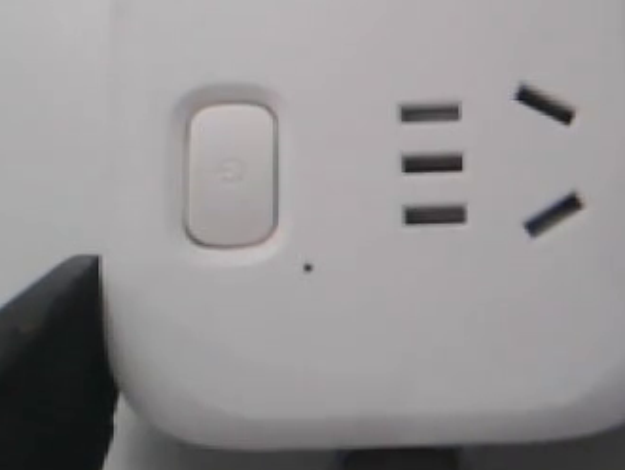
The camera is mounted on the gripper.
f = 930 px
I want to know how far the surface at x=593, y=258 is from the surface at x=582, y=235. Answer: About 3 millimetres.
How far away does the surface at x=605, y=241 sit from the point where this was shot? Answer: About 110 millimetres.
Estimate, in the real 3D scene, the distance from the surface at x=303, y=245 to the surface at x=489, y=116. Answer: About 28 millimetres.
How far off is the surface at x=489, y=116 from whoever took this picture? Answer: About 113 millimetres.
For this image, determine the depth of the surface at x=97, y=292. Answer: About 116 millimetres.
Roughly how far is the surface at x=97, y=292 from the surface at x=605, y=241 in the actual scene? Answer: About 61 millimetres.
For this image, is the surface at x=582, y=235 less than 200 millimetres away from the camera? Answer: Yes.
